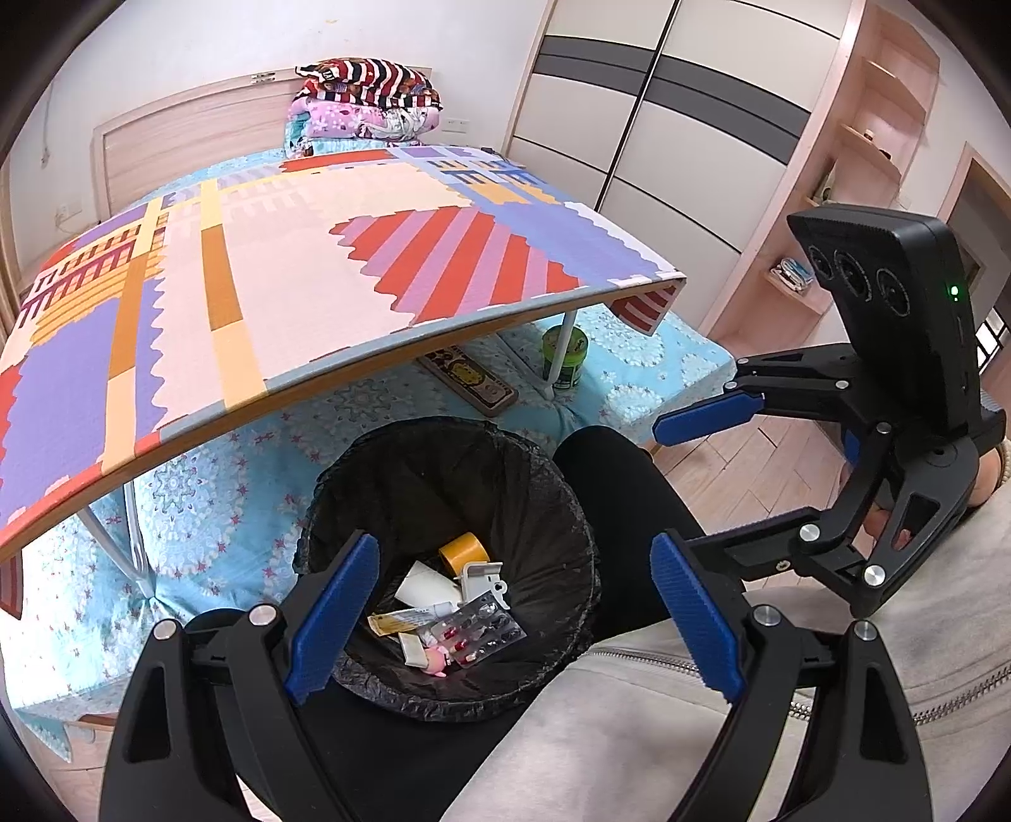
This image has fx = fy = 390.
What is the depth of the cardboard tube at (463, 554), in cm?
42.0
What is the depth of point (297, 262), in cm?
25.8
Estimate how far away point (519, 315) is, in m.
0.284
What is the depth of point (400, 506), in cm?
34.9
